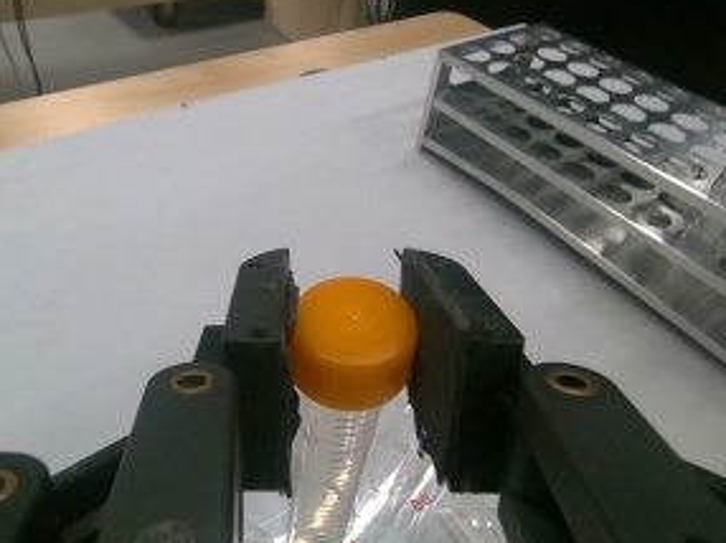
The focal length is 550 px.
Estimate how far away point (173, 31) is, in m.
2.18
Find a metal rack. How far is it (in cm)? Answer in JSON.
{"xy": [600, 145], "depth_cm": 28.3}
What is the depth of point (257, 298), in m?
0.09
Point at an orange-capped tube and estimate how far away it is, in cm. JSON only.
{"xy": [354, 333], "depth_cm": 9.7}
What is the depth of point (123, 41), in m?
2.08
